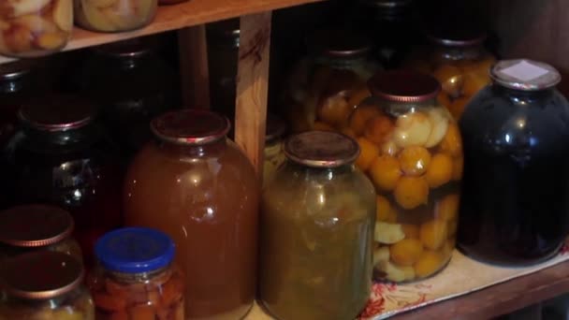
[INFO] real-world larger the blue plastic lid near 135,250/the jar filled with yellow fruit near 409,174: jar filled with yellow fruit
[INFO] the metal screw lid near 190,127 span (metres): 0.09
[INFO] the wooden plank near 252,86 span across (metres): 0.03
